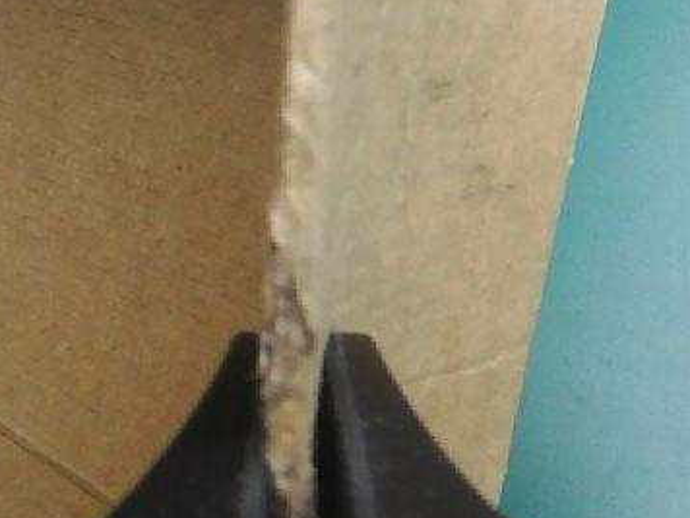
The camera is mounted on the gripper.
Point x=262, y=381: more than 54 mm from the lens or not? -> yes
Depth reading at point x=619, y=282? Tell me briefly. -> 465 mm from the camera.
Let me know the depth of point x=582, y=363. Tell me briefly. -> Roughly 453 mm.
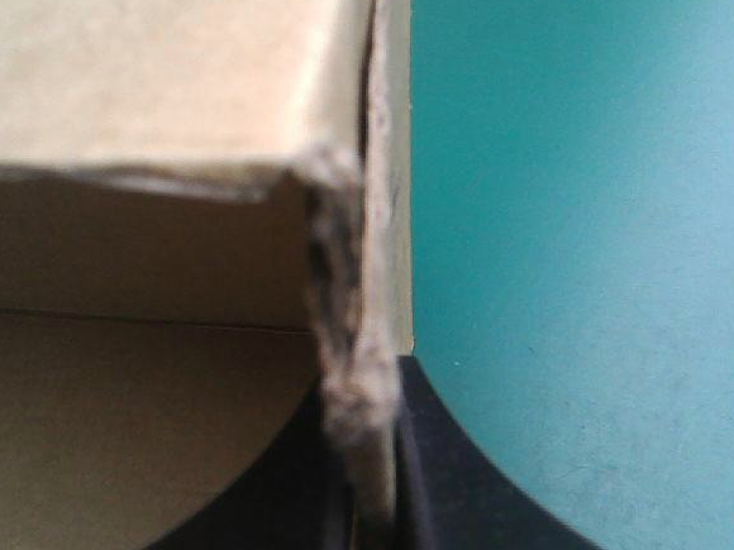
Point x=444, y=282: more than 360 mm from the lens or not? -> no
Depth reading at point x=624, y=396? Tell me briefly. -> 215 mm from the camera.
Let me know the depth of point x=433, y=338. Tell me briefly. -> Roughly 244 mm.
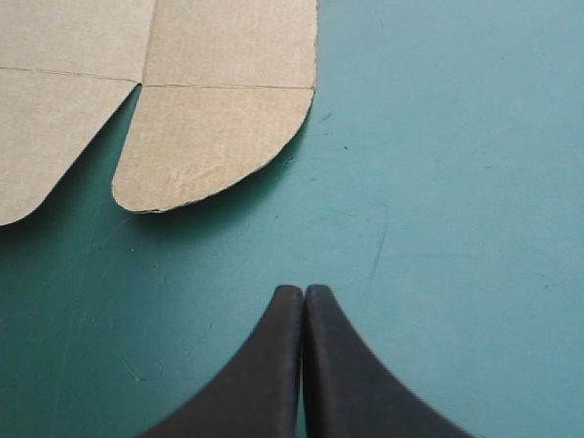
Point x=22, y=263: more than 100 mm from the lens or not? -> yes
Depth reading at point x=467, y=408? Tell me briefly. -> 206 mm from the camera.
Let me know the depth of point x=317, y=384. Tell me briefly. -> Roughly 82 mm.
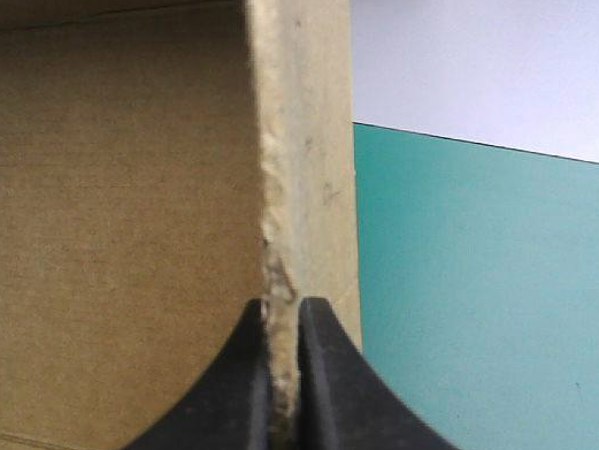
Point x=247, y=334: more than 200 mm from the lens or not? -> no
Depth reading at point x=319, y=320? Tell me briefly. -> 107 mm from the camera.
Let me know the depth of point x=566, y=246. Tell me briefly. -> Roughly 506 mm.
